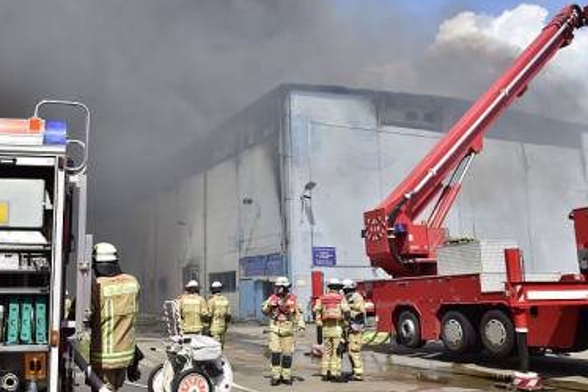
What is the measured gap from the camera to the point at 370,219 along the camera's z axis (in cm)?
1388

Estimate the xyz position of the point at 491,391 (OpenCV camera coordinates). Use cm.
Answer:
(249, 247, 909)

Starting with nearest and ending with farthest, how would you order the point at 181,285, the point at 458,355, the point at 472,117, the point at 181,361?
the point at 181,361, the point at 458,355, the point at 472,117, the point at 181,285

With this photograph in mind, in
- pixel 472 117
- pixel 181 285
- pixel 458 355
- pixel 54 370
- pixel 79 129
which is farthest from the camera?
pixel 181 285

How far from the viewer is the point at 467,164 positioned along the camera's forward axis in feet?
48.1

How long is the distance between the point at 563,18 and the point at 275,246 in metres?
14.5

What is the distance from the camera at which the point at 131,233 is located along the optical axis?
44.0m

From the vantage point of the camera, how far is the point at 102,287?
208 inches

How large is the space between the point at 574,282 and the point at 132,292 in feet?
23.9

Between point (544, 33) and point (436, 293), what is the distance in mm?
6410

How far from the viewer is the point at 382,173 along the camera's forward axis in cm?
2825

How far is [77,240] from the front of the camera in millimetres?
5075

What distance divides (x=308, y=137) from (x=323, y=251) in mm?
4385

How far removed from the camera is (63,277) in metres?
5.07

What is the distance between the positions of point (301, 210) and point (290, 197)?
64 centimetres

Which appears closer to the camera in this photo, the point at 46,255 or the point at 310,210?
the point at 46,255

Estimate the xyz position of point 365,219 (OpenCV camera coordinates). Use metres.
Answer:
(1.45, 0.47, 14.20)

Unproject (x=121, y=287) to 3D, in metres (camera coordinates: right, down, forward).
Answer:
(-1.37, 0.73, 5.36)

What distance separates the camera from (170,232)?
37.2 metres

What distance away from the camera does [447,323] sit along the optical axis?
11874 millimetres

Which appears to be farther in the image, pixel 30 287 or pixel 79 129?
pixel 79 129

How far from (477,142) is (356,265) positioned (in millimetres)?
13113

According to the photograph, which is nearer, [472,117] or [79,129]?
[472,117]
